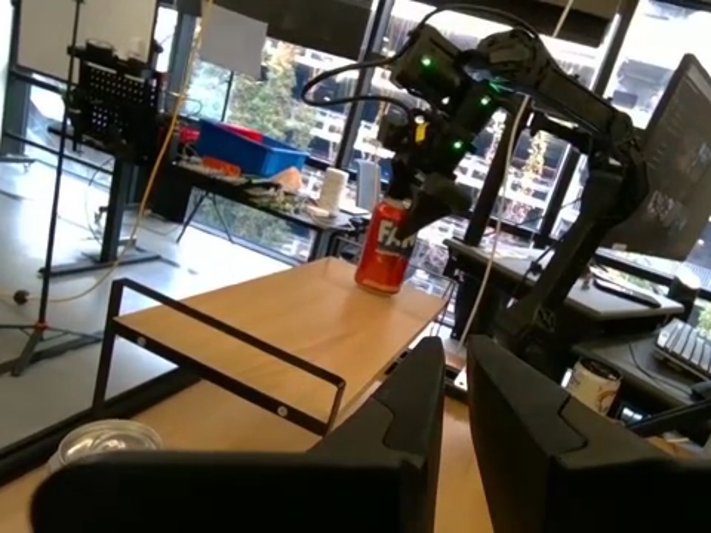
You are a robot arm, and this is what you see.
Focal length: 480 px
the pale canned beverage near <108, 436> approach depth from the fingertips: 0.145 m.
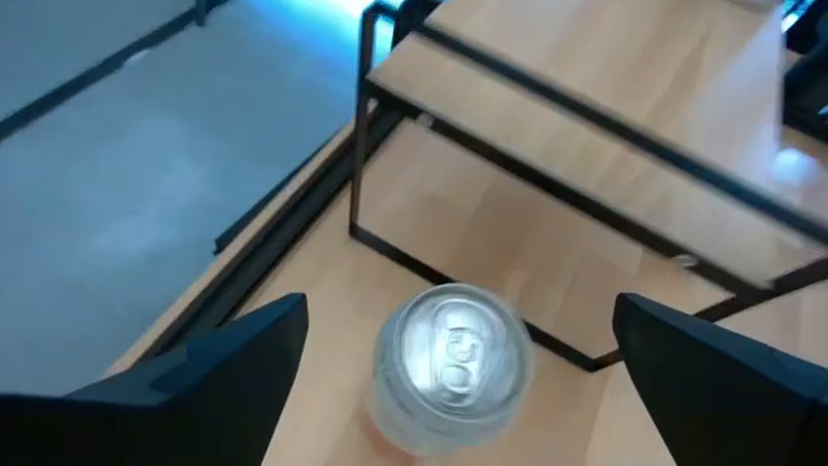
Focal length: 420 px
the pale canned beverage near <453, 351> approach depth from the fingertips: 0.040 m.
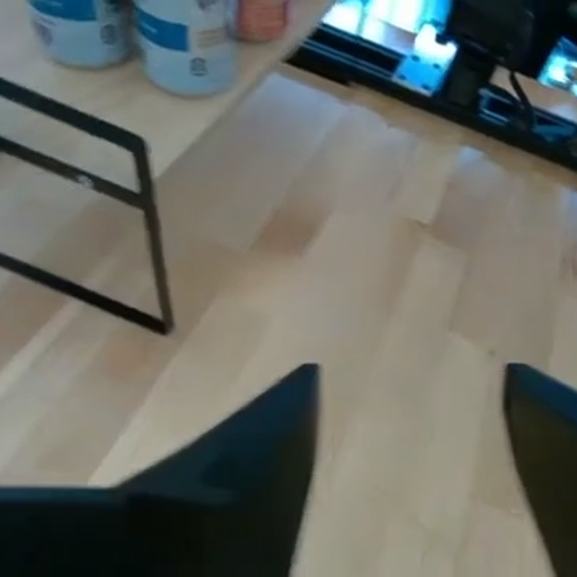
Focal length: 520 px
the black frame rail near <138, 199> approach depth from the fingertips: 0.183 m.
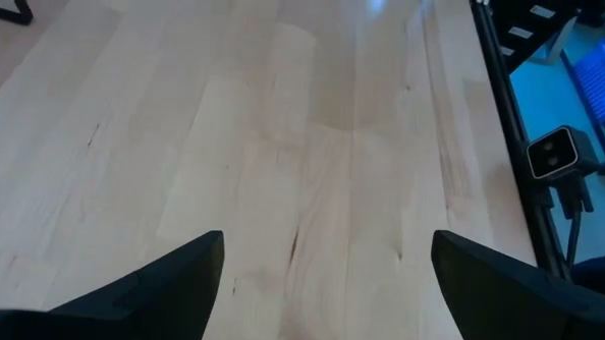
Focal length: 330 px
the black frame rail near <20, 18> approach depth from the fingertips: 0.210 m.
